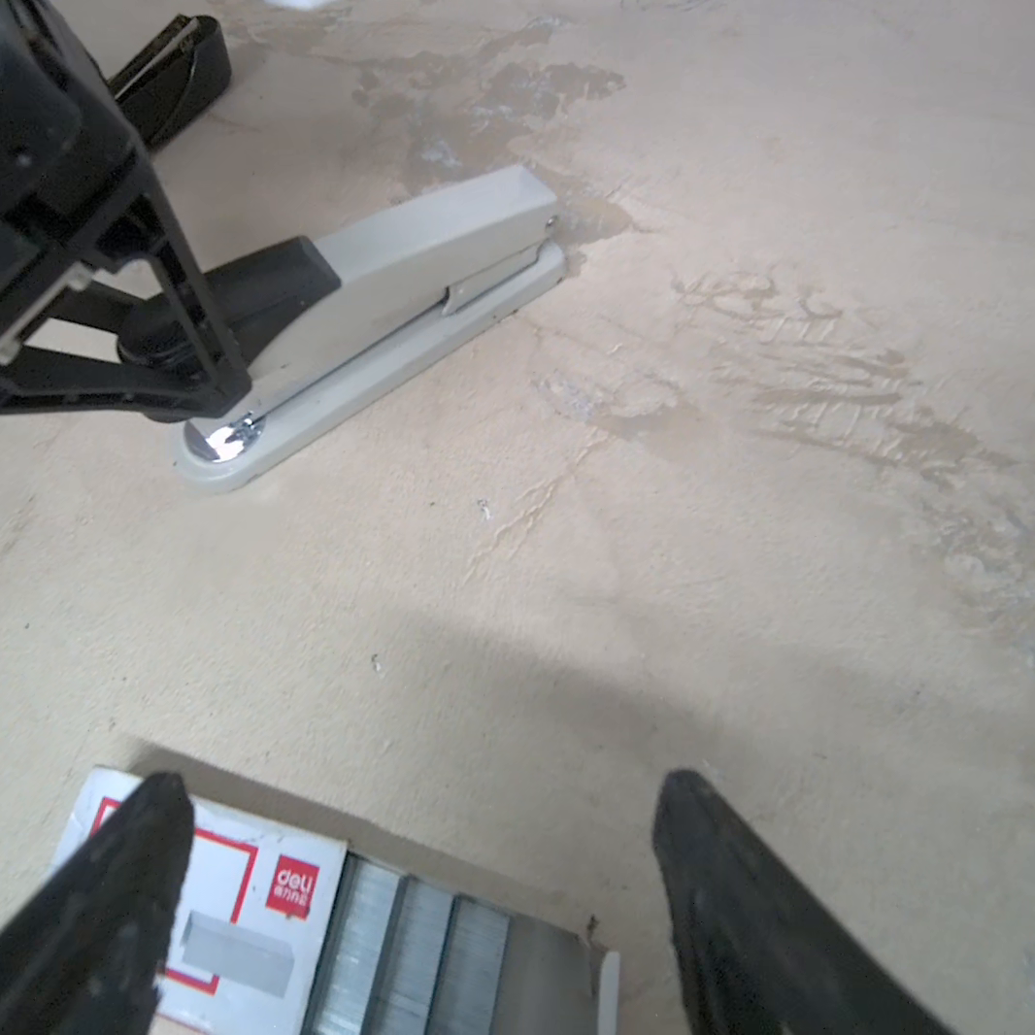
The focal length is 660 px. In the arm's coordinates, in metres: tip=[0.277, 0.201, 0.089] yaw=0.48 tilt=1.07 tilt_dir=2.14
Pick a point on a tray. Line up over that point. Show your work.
Tray: at (571, 974)
Spot straight below the gripper: (466, 858)
Gap right in the picture ≈ 0.022 m
Gap up in the picture ≈ -0.020 m
Picture right, in the arm's axes = (cos(yaw), sin(yaw)) = (cos(0.48), sin(0.48)) = (0.887, 0.462)
Picture up, in the arm's axes = (-sin(yaw), cos(yaw)) = (-0.462, 0.887)
Move = gap right * picture right + gap up * picture up = 0.022 * (0.887, 0.462) + (-0.020) * (-0.462, 0.887) = (0.029, -0.008) m
Target = tip + move = (0.277, 0.201) + (0.029, -0.008) = (0.306, 0.193) m
Length of the move = sqrt(0.029^2 + (-0.008)^2) = 0.030 m
Lined up to begin with (within 0.02 m)? 0.030 >= 0.02, so no
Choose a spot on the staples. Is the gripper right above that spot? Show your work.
Staples: at (410, 949)
Spot straight below the gripper: (466, 858)
Gap right in the picture ≈ -0.013 m
Gap up in the picture ≈ -0.016 m
Picture right, in the arm's axes = (cos(yaw), sin(yaw)) = (cos(0.48), sin(0.48)) = (0.887, 0.462)
Picture up, in the arm's axes = (-sin(yaw), cos(yaw)) = (-0.462, 0.887)
Move = gap right * picture right + gap up * picture up = -0.013 * (0.887, 0.462) + (-0.016) * (-0.462, 0.887) = (-0.004, -0.020) m
Target = tip + move = (0.277, 0.201) + (-0.004, -0.020) = (0.273, 0.181) m
Length of the move = sqrt((-0.004)^2 + (-0.020)^2) = 0.02040 m
Lined up (within 0.02 m)? 0.02040 >= 0.02, so no
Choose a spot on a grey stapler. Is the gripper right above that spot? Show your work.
Grey stapler: at (410, 273)
Spot straight below the gripper: (466, 858)
Gap right in the picture ≈ -0.007 m
Gap up in the picture ≈ 0.146 m
Picture right, in the arm's axes = (cos(yaw), sin(yaw)) = (cos(0.48), sin(0.48)) = (0.887, 0.462)
Picture up, in the arm's axes = (-sin(yaw), cos(yaw)) = (-0.462, 0.887)
Move = gap right * picture right + gap up * picture up = -0.007 * (0.887, 0.462) + 0.146 * (-0.462, 0.887) = (-0.074, 0.126) m
Target = tip + move = (0.277, 0.201) + (-0.074, 0.126) = (0.203, 0.327) m
Length of the move = sqrt((-0.074)^2 + 0.126^2) = 0.146 m
Lined up (within 0.02 m)? 0.146 >= 0.02, so no
